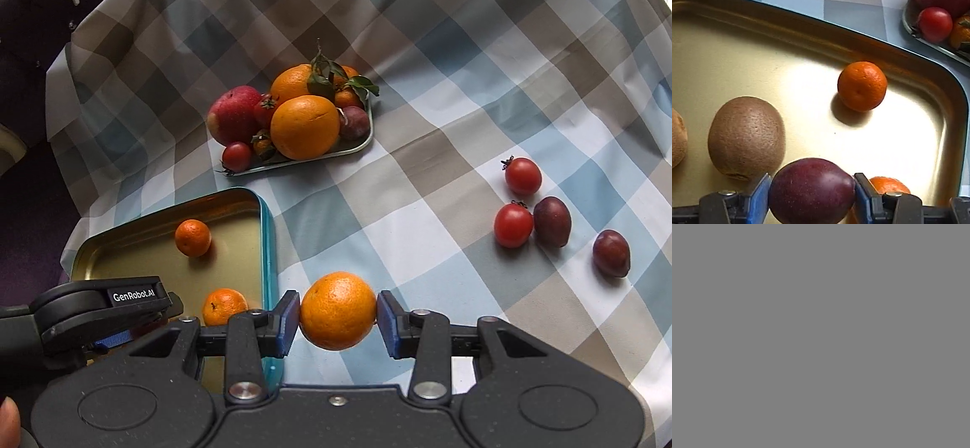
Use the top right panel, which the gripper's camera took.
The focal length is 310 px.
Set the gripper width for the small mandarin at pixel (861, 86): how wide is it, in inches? Best guess: 1.5 inches.
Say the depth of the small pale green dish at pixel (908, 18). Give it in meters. Approximately 0.301 meters.
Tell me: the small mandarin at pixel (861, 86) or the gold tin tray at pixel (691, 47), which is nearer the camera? The nearer one is the small mandarin.
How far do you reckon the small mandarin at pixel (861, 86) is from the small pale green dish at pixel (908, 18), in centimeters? I'd say 12.2 centimeters.
